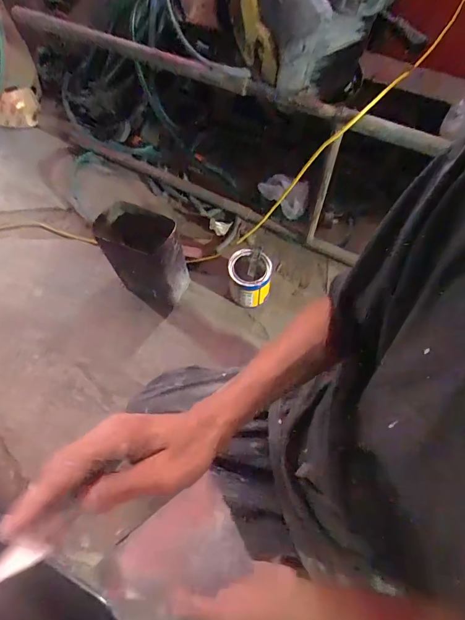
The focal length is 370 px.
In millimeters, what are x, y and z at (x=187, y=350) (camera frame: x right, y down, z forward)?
(-127, 113, 1044)

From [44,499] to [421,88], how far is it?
1136 mm

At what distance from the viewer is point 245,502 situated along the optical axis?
22.08 inches

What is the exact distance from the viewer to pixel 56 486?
0.247 meters

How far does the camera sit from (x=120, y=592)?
358mm

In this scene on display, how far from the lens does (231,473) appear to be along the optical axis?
58.3 centimetres

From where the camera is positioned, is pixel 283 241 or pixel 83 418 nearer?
pixel 83 418

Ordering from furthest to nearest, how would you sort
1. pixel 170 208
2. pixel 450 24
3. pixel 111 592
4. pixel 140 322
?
pixel 170 208, pixel 140 322, pixel 450 24, pixel 111 592

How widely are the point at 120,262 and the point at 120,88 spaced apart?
551 millimetres

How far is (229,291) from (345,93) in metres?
0.552

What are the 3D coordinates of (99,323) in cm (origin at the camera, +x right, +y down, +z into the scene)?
(-37.6, 3.8, 105.4)

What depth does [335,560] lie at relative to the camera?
0.500 meters

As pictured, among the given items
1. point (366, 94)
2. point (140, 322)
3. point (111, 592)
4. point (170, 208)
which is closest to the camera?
point (111, 592)

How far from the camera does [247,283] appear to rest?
927mm

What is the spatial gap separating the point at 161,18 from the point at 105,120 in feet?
1.164

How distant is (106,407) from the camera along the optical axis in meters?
0.983

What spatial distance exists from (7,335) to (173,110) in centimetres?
80.6

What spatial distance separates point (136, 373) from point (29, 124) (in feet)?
3.221

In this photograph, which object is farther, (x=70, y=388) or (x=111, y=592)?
(x=70, y=388)

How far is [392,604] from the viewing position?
37.3cm

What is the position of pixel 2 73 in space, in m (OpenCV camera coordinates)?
(-0.716, -0.736, 1.161)

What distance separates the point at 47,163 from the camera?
126.4 cm

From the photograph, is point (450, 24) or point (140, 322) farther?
point (140, 322)
